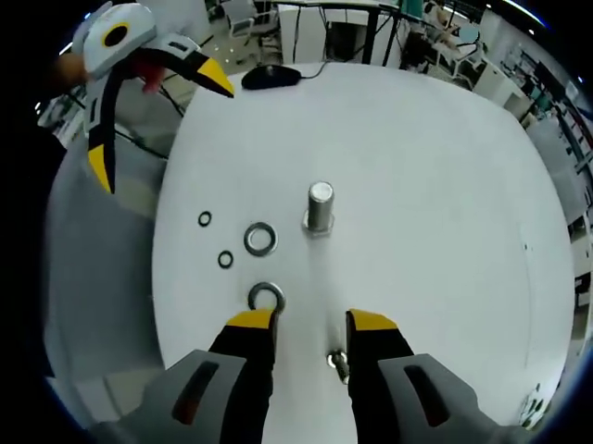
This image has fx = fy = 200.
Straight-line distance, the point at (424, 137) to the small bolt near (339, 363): 0.33 metres.
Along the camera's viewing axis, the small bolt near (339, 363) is 0.15 metres out.
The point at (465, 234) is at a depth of 0.19 metres.
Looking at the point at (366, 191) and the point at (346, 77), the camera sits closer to the point at (366, 191).
